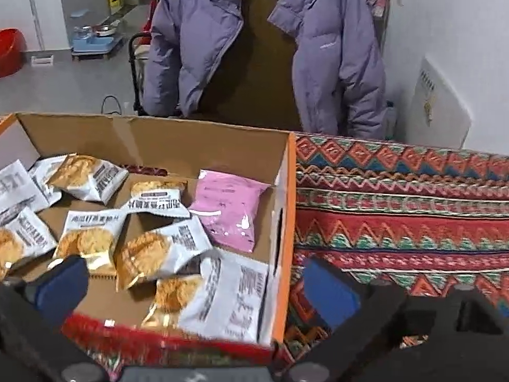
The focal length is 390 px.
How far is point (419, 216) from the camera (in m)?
0.36
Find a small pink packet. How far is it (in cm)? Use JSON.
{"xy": [226, 203], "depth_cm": 35.9}
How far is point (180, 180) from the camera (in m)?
0.42
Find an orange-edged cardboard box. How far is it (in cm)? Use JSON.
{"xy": [105, 323], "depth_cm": 21.5}
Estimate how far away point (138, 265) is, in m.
0.30
